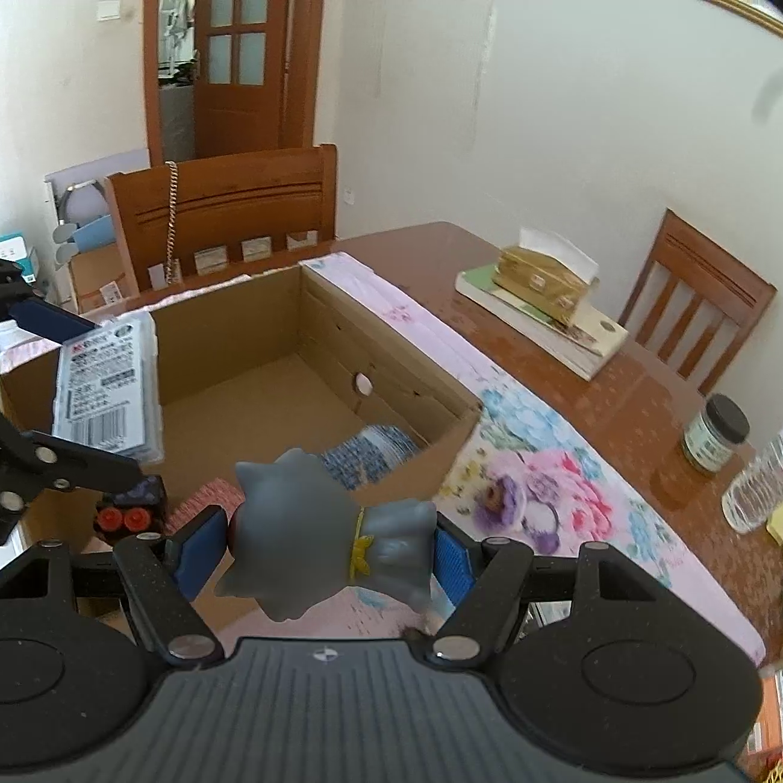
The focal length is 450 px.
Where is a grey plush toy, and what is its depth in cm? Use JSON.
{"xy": [302, 539], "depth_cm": 13.3}
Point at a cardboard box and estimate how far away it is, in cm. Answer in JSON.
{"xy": [261, 360], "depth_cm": 44.8}
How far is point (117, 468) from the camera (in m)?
0.165
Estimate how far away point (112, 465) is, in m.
0.163
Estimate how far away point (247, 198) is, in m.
0.670
